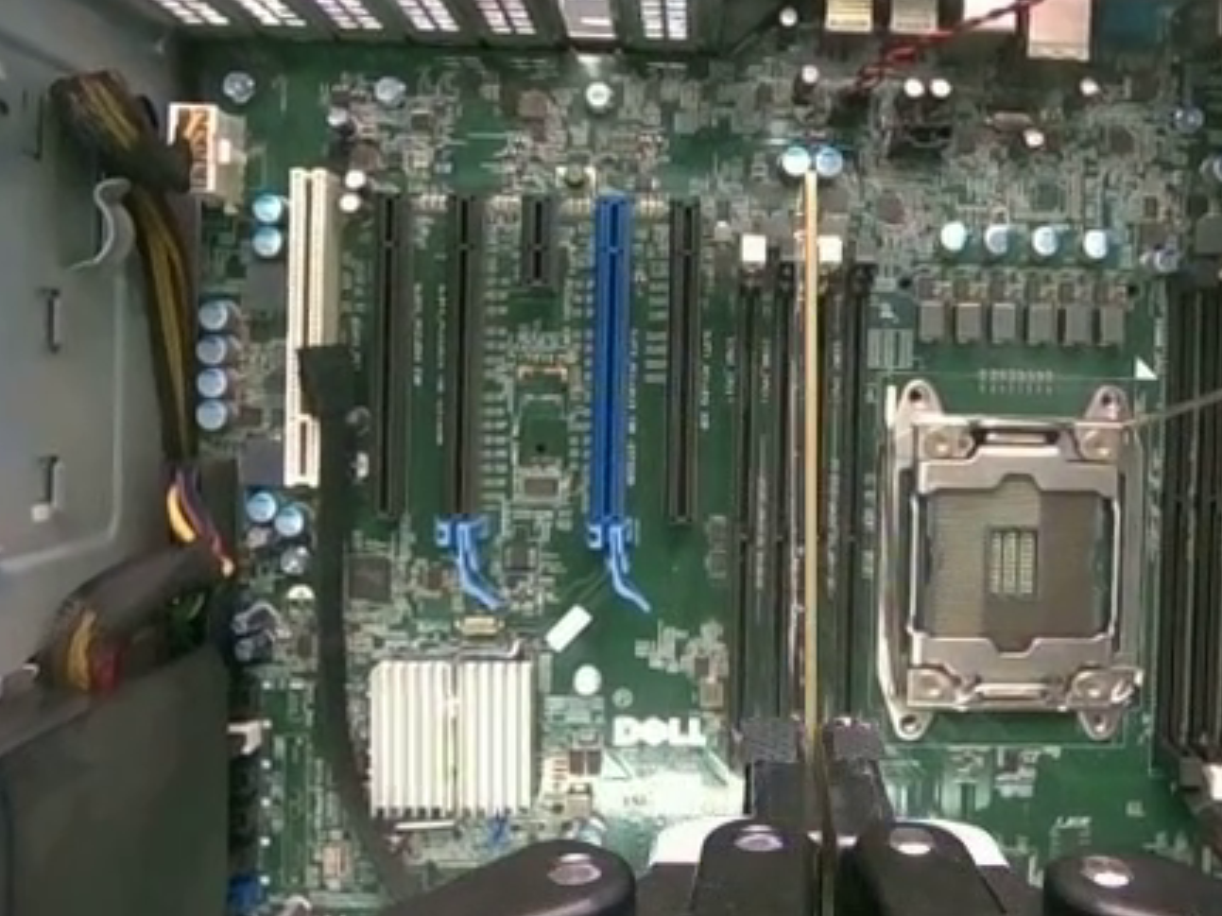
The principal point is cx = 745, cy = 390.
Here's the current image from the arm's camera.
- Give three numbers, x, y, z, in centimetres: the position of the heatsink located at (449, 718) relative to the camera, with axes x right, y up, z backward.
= (-8.2, -9.1, -30.8)
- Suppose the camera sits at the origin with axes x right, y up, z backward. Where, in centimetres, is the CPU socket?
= (7.6, -3.6, -31.9)
